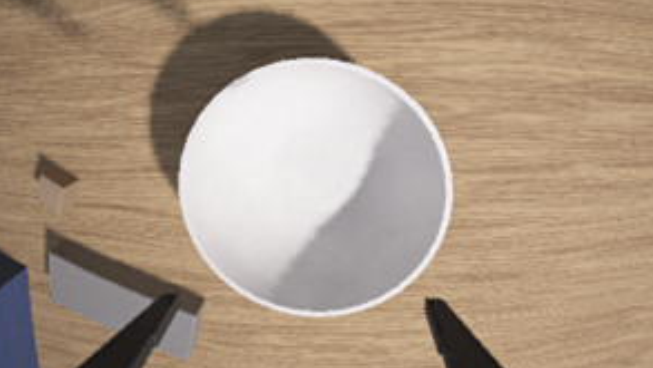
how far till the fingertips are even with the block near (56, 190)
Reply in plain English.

14.5 cm ahead.

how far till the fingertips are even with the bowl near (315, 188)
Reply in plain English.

16.0 cm ahead.

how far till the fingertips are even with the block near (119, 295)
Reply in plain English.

14.3 cm ahead.

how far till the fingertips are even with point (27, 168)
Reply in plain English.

17.0 cm ahead.

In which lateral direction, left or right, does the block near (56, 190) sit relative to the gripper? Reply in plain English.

Left for the block near (56, 190).

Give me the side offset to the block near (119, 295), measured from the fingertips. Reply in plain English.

Something like 14.7 cm to the left.

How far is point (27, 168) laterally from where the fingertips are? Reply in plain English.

Maybe 23.4 cm to the left.

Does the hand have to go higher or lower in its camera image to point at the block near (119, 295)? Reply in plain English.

Go down.

